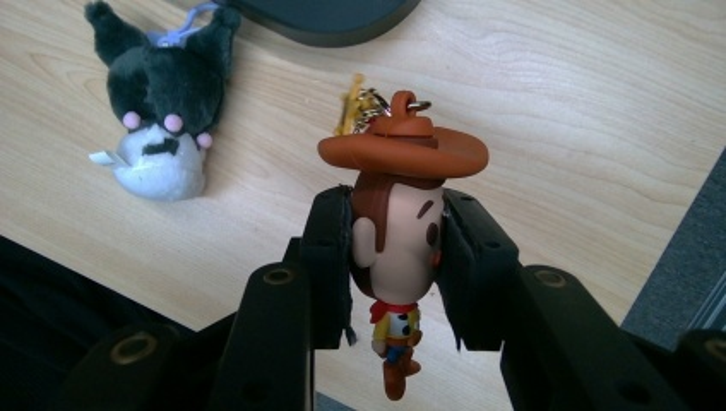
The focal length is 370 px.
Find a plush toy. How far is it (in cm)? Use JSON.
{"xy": [170, 67], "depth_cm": 22.5}
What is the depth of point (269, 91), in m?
0.267
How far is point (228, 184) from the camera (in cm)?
27.5
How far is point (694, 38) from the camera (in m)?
0.246
